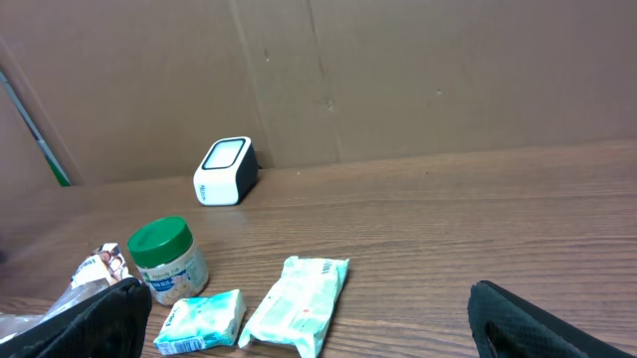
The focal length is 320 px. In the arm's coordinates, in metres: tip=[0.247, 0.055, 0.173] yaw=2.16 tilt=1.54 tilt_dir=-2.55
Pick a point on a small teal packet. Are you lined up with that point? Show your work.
Small teal packet: at (201, 320)
Going straight down, the gripper lands: below the image
Error right in the image ≈ -0.143 m
Error up in the image ≈ 0.142 m
Image right, in the arm's axes = (cos(yaw), sin(yaw)) = (cos(2.16), sin(2.16)) = (-0.556, 0.831)
Image up, in the arm's axes = (-sin(yaw), cos(yaw)) = (-0.831, -0.556)
Move = error right × image right + error up × image up = -0.143 × (-0.556, 0.831) + 0.142 × (-0.831, -0.556) = (-0.038, -0.198) m
Target = tip + move = (0.247, 0.055) + (-0.038, -0.198) = (0.209, -0.143) m
Distance to move = √((-0.038)² + (-0.198)²) = 0.202 m
Lined up (within 0.02 m)? 0.202 ≥ 0.02, so no
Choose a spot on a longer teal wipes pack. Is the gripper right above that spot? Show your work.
Longer teal wipes pack: at (300, 300)
Going straight down, the gripper lands: below the image
Error right in the image ≈ -0.050 m
Error up in the image ≈ 0.159 m
Image right, in the arm's axes = (cos(yaw), sin(yaw)) = (cos(2.16), sin(2.16)) = (-0.556, 0.831)
Image up, in the arm's axes = (-sin(yaw), cos(yaw)) = (-0.831, -0.556)
Move = error right × image right + error up × image up = -0.050 × (-0.556, 0.831) + 0.159 × (-0.831, -0.556) = (-0.104, -0.130) m
Target = tip + move = (0.247, 0.055) + (-0.104, -0.130) = (0.143, -0.075) m
Distance to move = √((-0.104)² + (-0.130)²) = 0.166 m
Lined up (within 0.02 m)? 0.166 ≥ 0.02, so no
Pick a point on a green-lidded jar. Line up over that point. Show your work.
Green-lidded jar: at (166, 261)
Going straight down, the gripper lands: below the image
Error right in the image ≈ -0.191 m
Error up in the image ≈ 0.201 m
Image right, in the arm's axes = (cos(yaw), sin(yaw)) = (cos(2.16), sin(2.16)) = (-0.556, 0.831)
Image up, in the arm's axes = (-sin(yaw), cos(yaw)) = (-0.831, -0.556)
Move = error right × image right + error up × image up = -0.191 × (-0.556, 0.831) + 0.201 × (-0.831, -0.556) = (-0.061, -0.270) m
Target = tip + move = (0.247, 0.055) + (-0.061, -0.270) = (0.186, -0.215) m
Distance to move = √((-0.061)² + (-0.270)²) = 0.277 m
Lined up before moving (within 0.02 m)? 0.277 ≥ 0.02, so no
